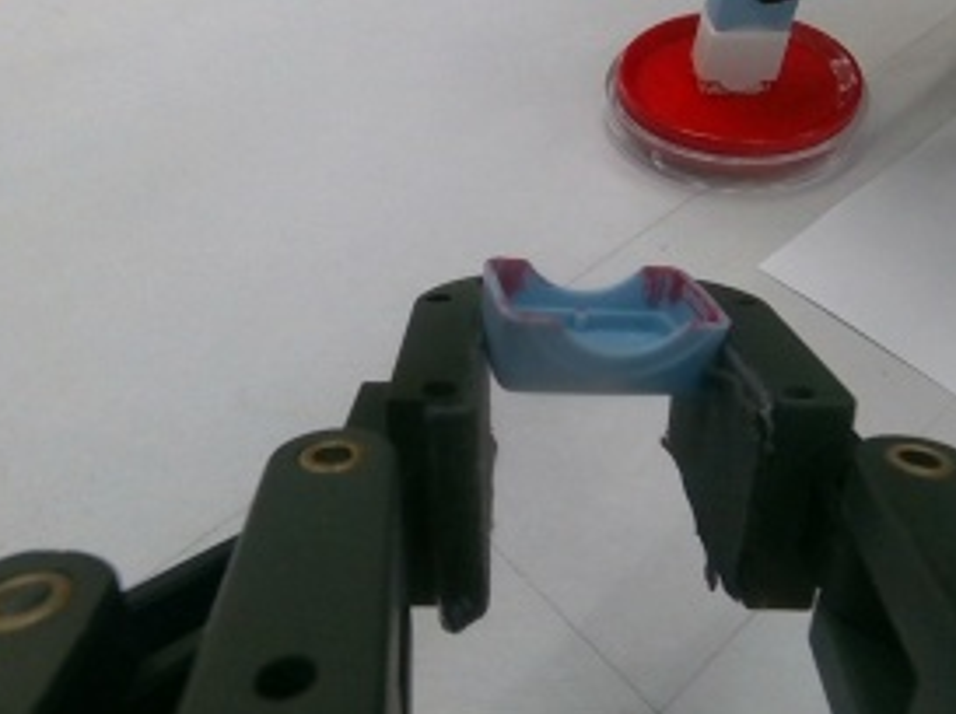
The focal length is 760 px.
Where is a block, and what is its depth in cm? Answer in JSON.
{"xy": [744, 36], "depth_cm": 21.9}
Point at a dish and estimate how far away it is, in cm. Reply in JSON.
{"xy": [737, 103], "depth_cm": 23.2}
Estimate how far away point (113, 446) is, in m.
0.182
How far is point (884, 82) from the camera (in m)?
0.256
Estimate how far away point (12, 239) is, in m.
0.228
